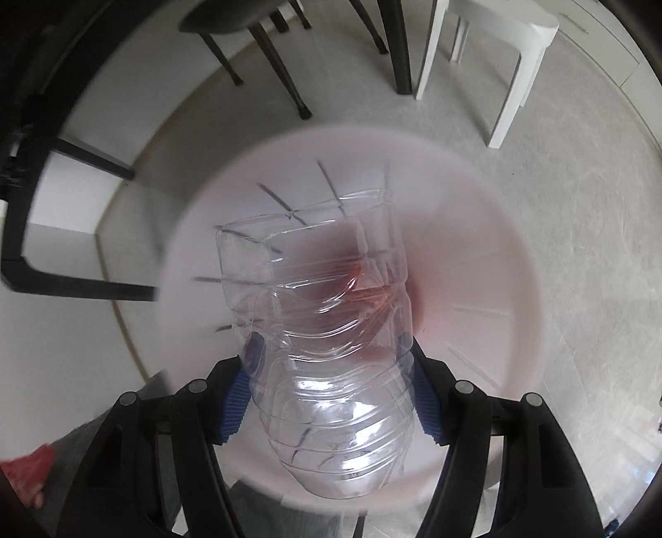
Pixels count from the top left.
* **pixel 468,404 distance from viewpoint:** 6.4 cm
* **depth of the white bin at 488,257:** 14.3 cm
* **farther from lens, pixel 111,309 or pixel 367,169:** pixel 111,309
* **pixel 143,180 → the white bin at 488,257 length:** 118.2 cm
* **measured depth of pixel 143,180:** 81.9 cm
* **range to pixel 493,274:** 14.2 cm
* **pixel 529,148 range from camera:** 50.7 cm
